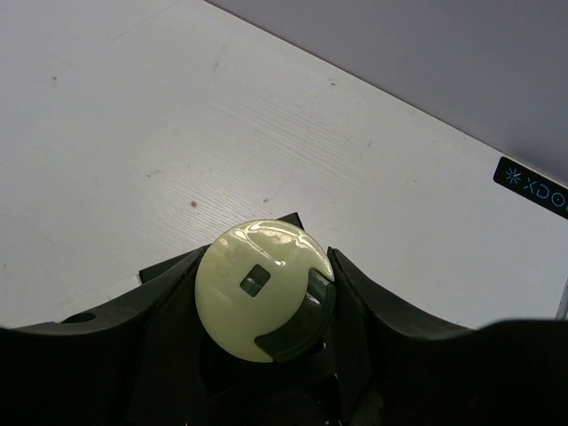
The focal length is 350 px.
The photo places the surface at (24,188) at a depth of 0.346 meters.
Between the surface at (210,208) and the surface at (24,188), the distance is 0.188 meters.
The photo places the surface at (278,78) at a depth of 0.391 meters.
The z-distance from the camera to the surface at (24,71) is 0.370 meters.
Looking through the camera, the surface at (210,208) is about 0.356 meters away.
